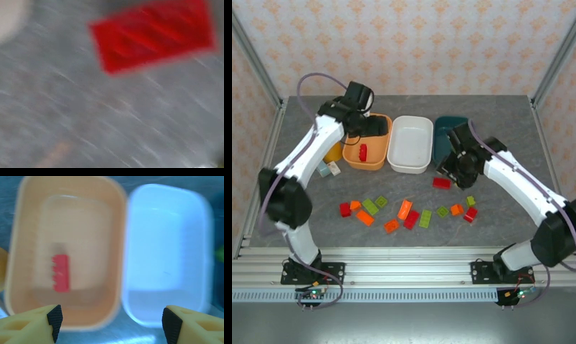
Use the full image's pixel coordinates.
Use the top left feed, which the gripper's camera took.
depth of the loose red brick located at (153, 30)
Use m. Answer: It's roughly 0.195 m from the lens.
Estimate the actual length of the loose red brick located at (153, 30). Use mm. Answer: 66 mm or so.
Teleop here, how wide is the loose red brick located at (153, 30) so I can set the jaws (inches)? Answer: That'd be about 1.3 in.
